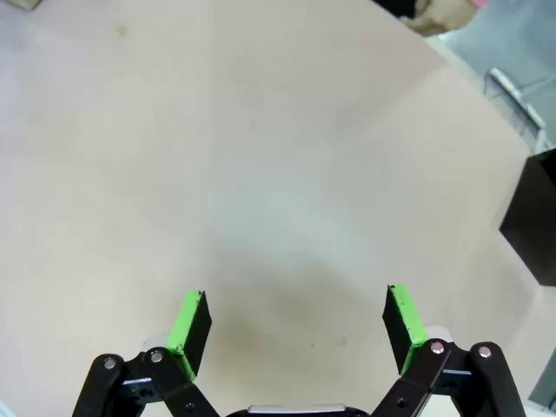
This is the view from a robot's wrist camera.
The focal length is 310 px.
- What's the depth to pixel 53,144?
A) 0.512 m
B) 0.107 m
C) 0.049 m
D) 0.235 m
- D
- What's the depth to pixel 240,135?
A) 0.168 m
B) 0.389 m
C) 0.255 m
- C
- What's the depth to pixel 232,252?
A) 0.246 m
B) 0.468 m
- A
- What's the depth to pixel 254,118?
A) 0.258 m
B) 0.448 m
- A
- What's the depth to pixel 57,321?
A) 0.221 m
B) 0.436 m
- A
- What's the depth to pixel 480,157?
A) 0.284 m
B) 1.341 m
C) 0.618 m
D) 0.131 m
- A
